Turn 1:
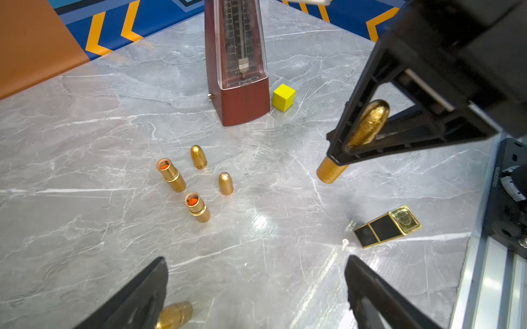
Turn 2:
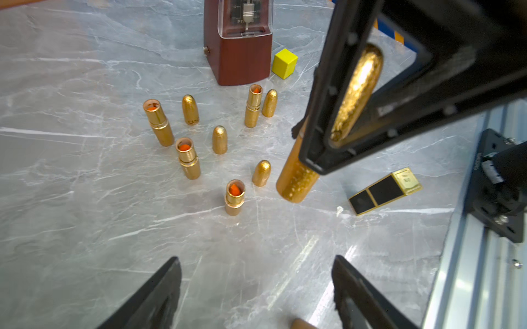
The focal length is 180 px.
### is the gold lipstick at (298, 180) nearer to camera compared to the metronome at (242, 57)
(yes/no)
Yes.

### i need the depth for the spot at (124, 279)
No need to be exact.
17 centimeters.

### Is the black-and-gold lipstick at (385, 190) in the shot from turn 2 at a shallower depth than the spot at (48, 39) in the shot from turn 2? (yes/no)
Yes.

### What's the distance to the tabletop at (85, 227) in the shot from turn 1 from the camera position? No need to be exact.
23 centimeters.

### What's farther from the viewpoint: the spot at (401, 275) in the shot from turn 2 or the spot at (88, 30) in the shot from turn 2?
The spot at (88, 30) in the shot from turn 2.

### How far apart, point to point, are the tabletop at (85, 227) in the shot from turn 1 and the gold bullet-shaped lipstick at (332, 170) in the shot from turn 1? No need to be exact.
30 centimeters.

